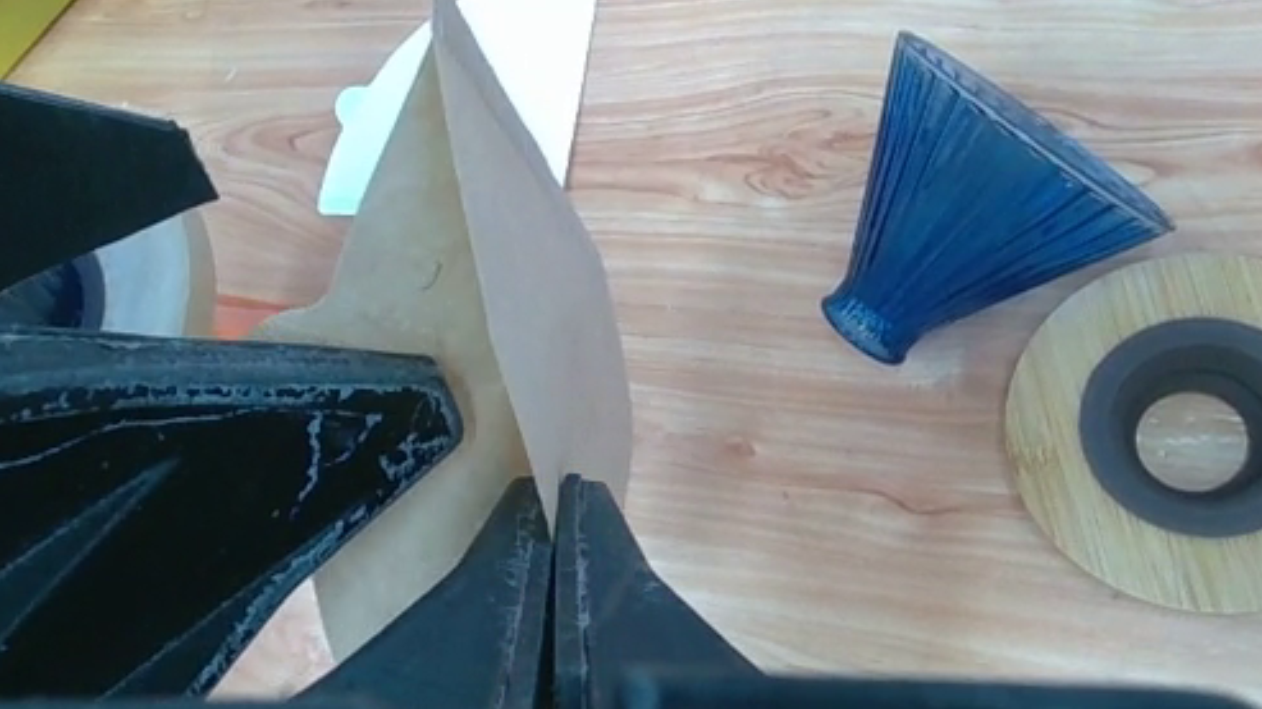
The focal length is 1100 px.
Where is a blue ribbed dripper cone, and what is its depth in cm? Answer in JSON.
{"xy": [971, 208], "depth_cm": 30.9}
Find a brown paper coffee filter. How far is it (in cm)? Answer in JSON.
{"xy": [492, 290], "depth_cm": 13.3}
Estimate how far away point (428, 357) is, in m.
0.138
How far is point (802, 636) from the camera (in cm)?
34.5
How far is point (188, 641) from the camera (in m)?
0.117
